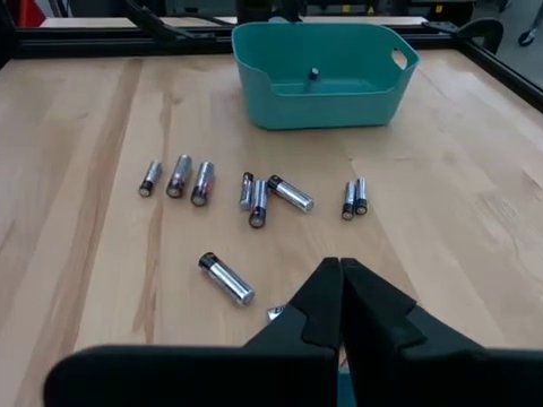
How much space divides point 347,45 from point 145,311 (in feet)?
1.367

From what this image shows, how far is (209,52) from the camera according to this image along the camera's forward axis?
0.587 meters

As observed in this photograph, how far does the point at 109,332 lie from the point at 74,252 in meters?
0.082

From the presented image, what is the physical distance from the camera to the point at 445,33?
63.3 centimetres

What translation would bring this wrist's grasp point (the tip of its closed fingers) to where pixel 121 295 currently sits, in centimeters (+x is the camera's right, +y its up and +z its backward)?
(-12.6, -4.6, -16.0)

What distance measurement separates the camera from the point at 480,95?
1.649 feet

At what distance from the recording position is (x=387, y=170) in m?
0.373

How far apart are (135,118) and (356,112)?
10.17 inches

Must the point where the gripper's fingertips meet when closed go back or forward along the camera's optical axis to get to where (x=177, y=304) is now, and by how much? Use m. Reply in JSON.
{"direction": "forward", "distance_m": 0.154}

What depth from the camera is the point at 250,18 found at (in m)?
0.572

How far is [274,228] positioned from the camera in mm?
314

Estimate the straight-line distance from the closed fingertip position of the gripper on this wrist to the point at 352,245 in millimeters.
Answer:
197

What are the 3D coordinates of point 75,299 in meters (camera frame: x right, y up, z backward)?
(-0.135, -0.066, -0.266)

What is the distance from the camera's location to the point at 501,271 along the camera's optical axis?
0.276 m

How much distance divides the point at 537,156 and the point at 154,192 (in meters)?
0.419

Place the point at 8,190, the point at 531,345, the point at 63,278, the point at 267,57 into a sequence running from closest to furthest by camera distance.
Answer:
the point at 531,345
the point at 63,278
the point at 8,190
the point at 267,57

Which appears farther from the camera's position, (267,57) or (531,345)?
(267,57)

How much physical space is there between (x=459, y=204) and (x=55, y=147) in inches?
16.22

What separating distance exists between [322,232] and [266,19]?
0.405m

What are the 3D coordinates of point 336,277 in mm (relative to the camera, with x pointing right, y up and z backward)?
(16, -18, -87)

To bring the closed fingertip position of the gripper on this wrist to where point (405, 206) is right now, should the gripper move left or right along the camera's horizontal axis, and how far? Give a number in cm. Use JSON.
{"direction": "right", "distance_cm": 10.5}

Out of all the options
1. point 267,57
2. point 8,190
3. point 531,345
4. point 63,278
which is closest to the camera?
point 531,345

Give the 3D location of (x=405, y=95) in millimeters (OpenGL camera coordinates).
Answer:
(188, 151, -496)

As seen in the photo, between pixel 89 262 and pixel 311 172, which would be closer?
pixel 89 262

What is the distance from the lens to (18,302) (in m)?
0.265

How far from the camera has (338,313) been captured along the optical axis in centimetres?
6.9

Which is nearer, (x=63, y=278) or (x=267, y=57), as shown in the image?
(x=63, y=278)
